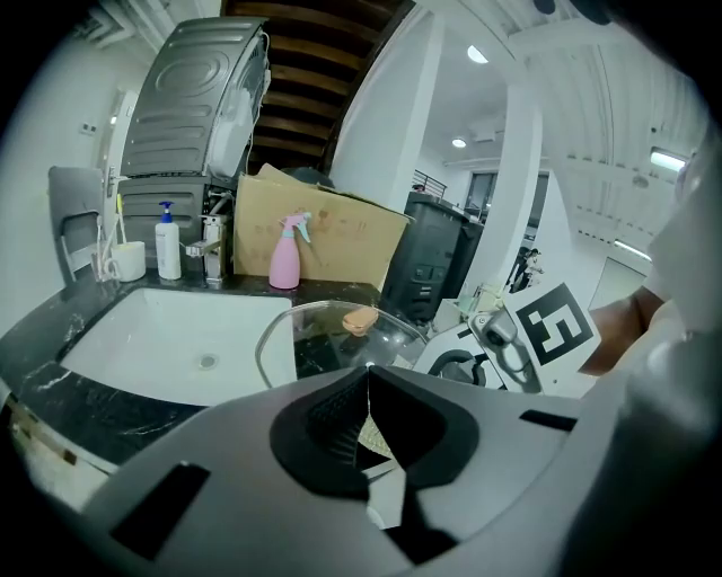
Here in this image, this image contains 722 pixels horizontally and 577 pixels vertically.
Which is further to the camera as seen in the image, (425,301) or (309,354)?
(425,301)

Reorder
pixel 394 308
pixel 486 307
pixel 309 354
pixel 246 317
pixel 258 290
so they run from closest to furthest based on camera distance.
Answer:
pixel 309 354 < pixel 246 317 < pixel 258 290 < pixel 394 308 < pixel 486 307

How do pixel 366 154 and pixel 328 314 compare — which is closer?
pixel 328 314

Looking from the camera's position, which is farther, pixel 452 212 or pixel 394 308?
pixel 452 212

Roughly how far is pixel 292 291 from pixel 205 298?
0.225m

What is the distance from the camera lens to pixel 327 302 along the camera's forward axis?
0.407m

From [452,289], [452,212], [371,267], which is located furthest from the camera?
[452,289]

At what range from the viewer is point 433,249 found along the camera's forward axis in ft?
3.633

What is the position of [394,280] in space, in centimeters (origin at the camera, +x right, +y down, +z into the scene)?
(21.2, -2.8, 114.8)

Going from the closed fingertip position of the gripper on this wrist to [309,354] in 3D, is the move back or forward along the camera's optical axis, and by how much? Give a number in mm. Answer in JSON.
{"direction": "forward", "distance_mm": 143}

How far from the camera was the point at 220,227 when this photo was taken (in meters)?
0.342

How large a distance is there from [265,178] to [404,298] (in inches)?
42.94

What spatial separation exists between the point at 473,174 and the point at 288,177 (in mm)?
7748

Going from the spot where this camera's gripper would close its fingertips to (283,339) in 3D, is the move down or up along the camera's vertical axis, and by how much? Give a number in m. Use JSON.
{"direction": "down", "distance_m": 0.041}

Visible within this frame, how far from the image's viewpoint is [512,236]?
2.995ft

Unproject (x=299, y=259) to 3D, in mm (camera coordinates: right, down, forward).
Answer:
(-195, -75, 500)

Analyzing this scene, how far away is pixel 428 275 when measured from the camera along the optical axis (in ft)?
3.829

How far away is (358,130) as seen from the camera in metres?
1.254

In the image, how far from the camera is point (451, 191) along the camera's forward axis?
226.24 inches

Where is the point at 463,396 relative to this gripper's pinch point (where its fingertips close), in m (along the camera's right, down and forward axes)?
(0.031, -0.009, -0.055)

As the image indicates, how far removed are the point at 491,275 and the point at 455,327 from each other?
1214 mm

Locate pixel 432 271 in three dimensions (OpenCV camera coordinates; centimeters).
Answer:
(49.9, -9.4, 117.3)

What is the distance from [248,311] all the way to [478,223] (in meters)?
1.701

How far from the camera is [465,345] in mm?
154

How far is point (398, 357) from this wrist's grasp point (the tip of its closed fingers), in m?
0.191

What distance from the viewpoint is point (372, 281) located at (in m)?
0.650

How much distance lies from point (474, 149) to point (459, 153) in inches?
28.74
